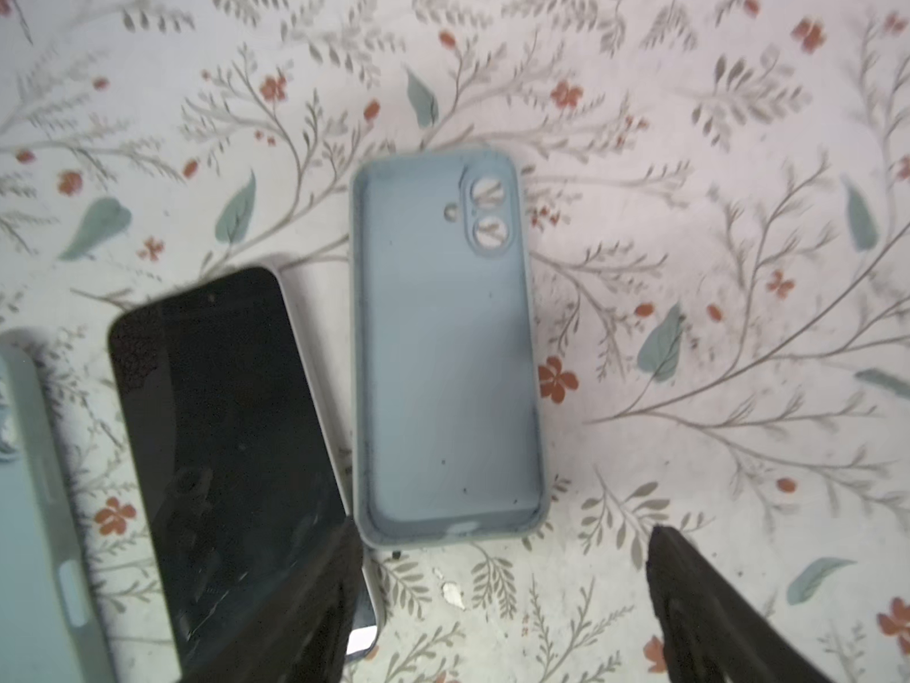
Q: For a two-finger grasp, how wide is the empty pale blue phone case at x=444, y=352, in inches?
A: About 3.0 in.
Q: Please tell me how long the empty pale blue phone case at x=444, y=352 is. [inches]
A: About 6.2 in.
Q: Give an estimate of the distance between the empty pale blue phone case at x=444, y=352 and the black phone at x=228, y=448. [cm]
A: About 9.0 cm.
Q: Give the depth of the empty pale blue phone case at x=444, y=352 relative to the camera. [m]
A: About 0.164 m.
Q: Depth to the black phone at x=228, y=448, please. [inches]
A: About 5.9 in.
